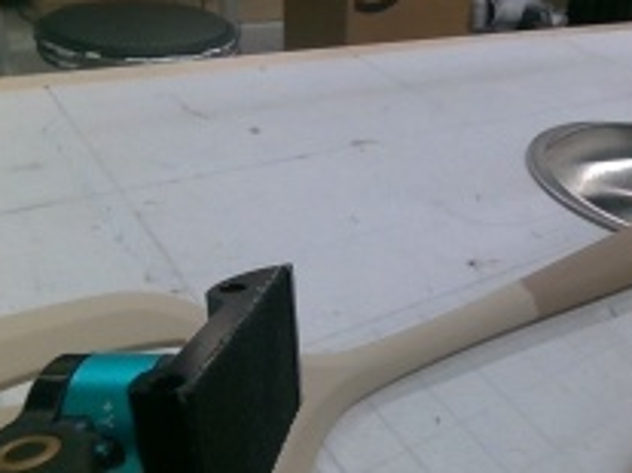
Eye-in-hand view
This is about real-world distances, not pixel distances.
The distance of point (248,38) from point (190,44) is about 125 centimetres.
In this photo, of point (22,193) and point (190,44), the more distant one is point (190,44).
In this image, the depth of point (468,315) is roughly 22 centimetres.
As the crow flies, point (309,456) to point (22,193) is 19 centimetres.
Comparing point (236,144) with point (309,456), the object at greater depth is point (236,144).
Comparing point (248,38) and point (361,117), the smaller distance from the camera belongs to point (361,117).
